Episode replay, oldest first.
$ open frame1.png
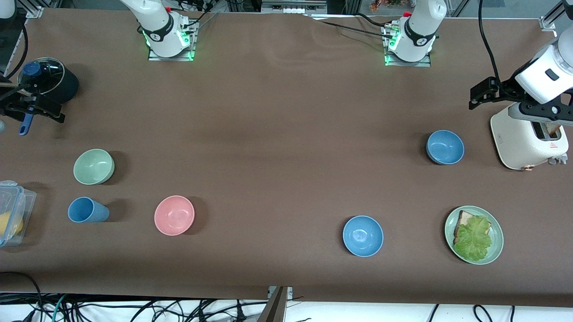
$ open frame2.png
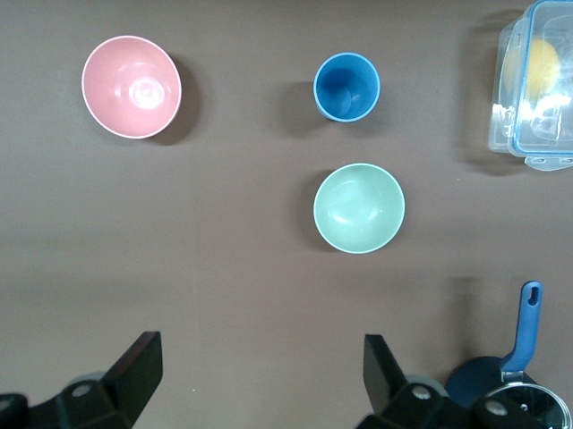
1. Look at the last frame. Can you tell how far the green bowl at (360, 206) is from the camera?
~56.1 cm
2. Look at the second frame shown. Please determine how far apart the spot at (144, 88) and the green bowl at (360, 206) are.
~37.8 cm
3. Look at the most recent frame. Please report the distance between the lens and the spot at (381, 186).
~53.2 cm
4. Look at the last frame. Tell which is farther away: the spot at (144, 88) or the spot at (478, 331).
The spot at (478, 331)
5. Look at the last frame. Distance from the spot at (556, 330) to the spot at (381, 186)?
~42.3 cm
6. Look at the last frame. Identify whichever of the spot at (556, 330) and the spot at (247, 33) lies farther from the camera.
The spot at (556, 330)
